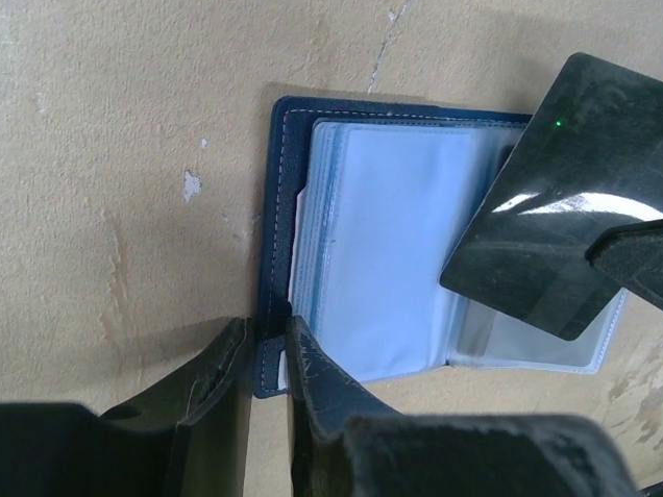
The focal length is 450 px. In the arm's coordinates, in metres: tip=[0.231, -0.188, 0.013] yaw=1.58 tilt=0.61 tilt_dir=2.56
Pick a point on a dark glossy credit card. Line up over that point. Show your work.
Dark glossy credit card: pixel (573, 196)
Spot straight below the gripper: (268, 326)
Gap right in the image ≈ 0.093 m
Gap up in the image ≈ 0.043 m
Image right, in the arm's axes = (cos(yaw), sin(yaw)) = (cos(1.58), sin(1.58)) = (-0.009, 1.000)
Image up, in the arm's axes = (-sin(yaw), cos(yaw)) = (-1.000, -0.009)
Move = gap right × image right + gap up × image up = 0.093 × (-0.009, 1.000) + 0.043 × (-1.000, -0.009) = (-0.044, 0.093) m
Target = tip + move = (0.231, -0.188) + (-0.044, 0.093) = (0.187, -0.095) m
Length of the move = √((-0.044)² + 0.093²) = 0.103 m
Lined up already (within 0.02 m)? 0.103 ≥ 0.02, so no
